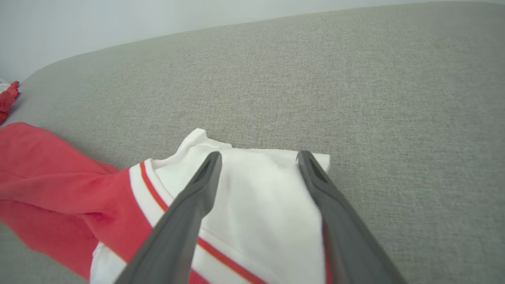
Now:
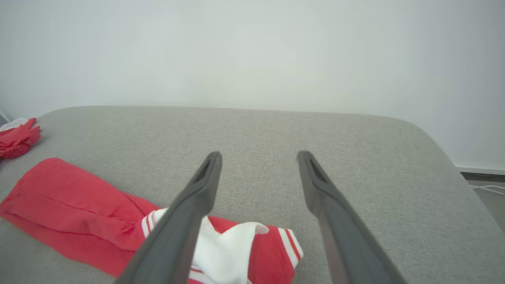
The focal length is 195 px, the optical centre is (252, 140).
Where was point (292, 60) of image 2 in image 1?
out of view
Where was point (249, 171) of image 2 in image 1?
[260, 107]
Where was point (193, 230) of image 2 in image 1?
on the gripper
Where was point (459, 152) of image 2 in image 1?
out of view
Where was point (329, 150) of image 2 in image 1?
[392, 58]
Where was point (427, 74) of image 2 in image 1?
out of view
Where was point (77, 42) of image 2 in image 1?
out of view
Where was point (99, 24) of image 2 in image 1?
out of view
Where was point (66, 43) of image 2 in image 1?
out of view
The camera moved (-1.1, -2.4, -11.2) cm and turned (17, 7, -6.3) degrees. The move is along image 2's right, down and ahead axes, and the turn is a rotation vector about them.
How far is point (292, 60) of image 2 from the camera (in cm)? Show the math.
Match in image 1: out of view, so can't triangulate
Estimated depth ≈ 50.5 cm
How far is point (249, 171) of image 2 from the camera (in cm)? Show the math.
Match in image 1: (260, 107)
Lens distortion: small
Corrected for the turn = (260, 107) rotated by (-17, -7, 6.3) degrees = (236, 165)
Parallax in x = 236 - 249 = -13 px
Pixels from centre = 236 - 252 = -16 px
Depth = (focal length * move right - pixels from centre * move ahead) / parallax = (195 * (-1.1) - (-16) * (-11.2)) / (-13) = (-214.5 - 179.2) / (-13) = -393.7 / (-13) = 30.3 cm
